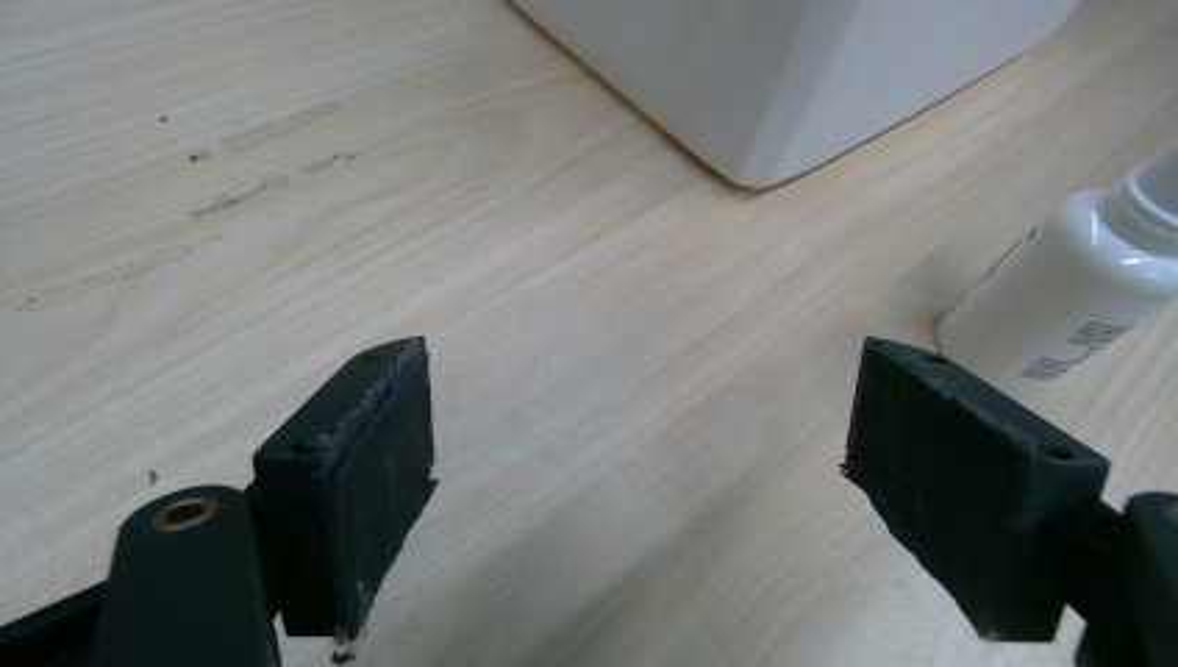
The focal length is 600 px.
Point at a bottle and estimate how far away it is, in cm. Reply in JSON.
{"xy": [1079, 284], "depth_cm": 13.2}
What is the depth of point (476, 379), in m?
0.15
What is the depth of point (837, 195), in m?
0.21
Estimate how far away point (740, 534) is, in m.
0.14
